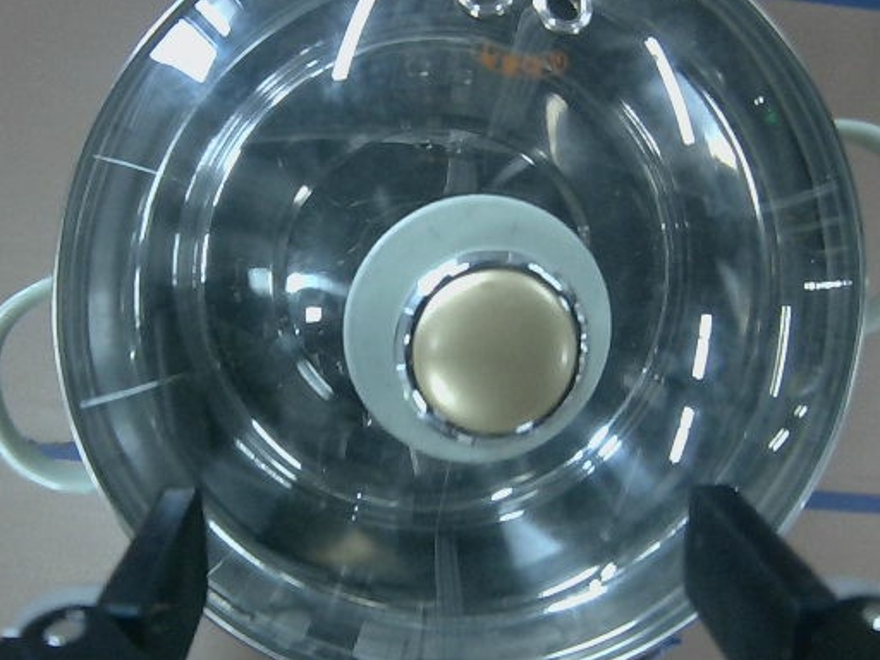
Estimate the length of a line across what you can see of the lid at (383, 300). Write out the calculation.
Real span ≈ 23.9 cm
Endpoints: (55, 300), (861, 300)
Apparent span = 861 − 55 = 806 px
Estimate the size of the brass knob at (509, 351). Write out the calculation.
Real span ≈ 3.8 cm
Endpoints: (411, 351), (578, 351)
Apparent span = 578 − 411 = 167 px
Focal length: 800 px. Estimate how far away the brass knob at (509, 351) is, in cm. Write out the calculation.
Depth = focal length × real span ÷ apparent span = 800 × 3.8 ÷ 167 = 18.2 cm
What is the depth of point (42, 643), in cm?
9.6
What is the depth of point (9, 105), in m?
0.357
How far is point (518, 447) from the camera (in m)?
0.200
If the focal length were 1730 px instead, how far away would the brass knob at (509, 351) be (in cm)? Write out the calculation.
Depth = focal length × real span ÷ apparent span = 1730 × 3.8 ÷ 167 = 39.4 cm
